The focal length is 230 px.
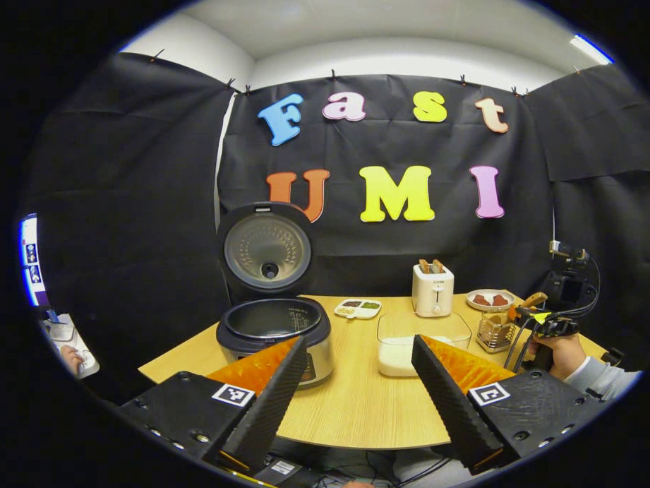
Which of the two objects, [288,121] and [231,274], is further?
[288,121]

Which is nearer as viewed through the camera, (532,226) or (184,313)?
(532,226)

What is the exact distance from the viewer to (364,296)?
3.283 ft

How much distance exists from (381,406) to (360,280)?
0.727 meters

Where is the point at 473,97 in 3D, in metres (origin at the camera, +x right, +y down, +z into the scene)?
(0.741, -0.918, 0.768)

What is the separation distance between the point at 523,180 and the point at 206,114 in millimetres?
1647

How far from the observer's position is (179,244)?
0.906 metres

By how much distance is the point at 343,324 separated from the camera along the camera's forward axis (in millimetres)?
671

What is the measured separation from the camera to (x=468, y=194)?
0.845m

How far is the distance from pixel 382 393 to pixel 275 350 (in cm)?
34.2

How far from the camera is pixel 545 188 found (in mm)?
644

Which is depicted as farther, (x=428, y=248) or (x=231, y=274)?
(x=428, y=248)

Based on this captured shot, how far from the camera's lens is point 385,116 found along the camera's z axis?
91.4 centimetres

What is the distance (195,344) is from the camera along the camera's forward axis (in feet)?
1.658

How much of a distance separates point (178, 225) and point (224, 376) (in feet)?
3.423

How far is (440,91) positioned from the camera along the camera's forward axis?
32.50 inches

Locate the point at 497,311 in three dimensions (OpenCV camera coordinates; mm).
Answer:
(579, 273, 576)
